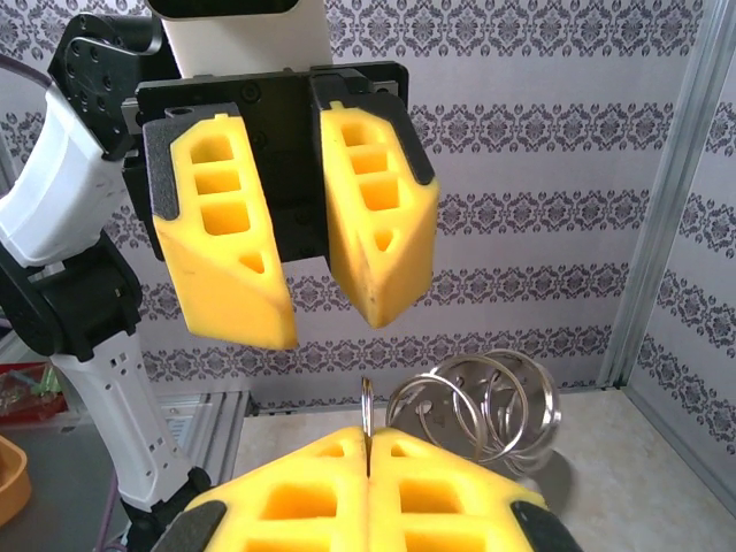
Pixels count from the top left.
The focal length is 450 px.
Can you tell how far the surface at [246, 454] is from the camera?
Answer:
Maybe 0.723 m.
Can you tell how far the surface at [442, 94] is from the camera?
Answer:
Maybe 0.650 m.
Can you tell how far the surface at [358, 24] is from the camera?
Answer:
Maybe 0.599 m.
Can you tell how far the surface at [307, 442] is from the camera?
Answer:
Maybe 0.745 m.
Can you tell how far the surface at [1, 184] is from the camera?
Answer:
Maybe 0.635 m.
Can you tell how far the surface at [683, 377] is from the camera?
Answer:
Maybe 0.754 m.
